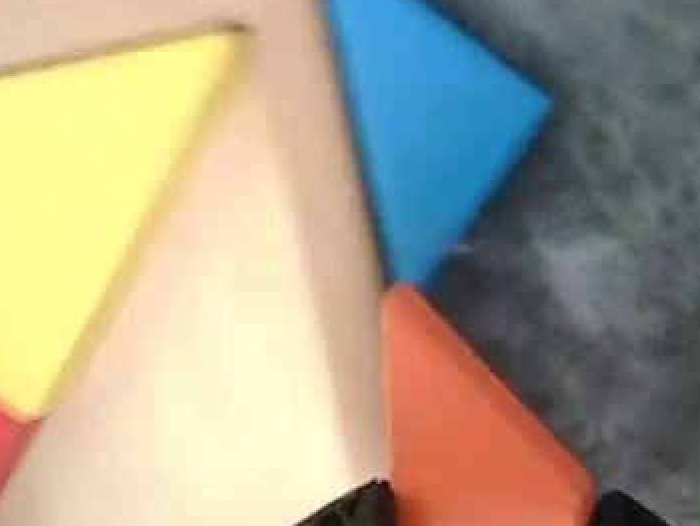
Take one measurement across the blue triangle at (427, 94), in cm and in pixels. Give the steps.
True span ≈ 2.2 cm
Edge pixels: (351, 113), (516, 73)
Apparent span = √((516 − 351)² + (113 − 73)²) = 170 px
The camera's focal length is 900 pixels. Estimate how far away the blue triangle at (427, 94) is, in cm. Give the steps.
Distance from the camera = focal length × true span / apparent span = 900 × 2.2 / 170 = 11.6 cm
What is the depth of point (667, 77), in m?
0.118
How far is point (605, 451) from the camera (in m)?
0.135
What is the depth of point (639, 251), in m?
0.125
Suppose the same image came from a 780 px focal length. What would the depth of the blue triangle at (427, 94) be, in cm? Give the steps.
Distance from the camera = focal length × true span / apparent span = 780 × 2.2 / 170 = 10.1 cm
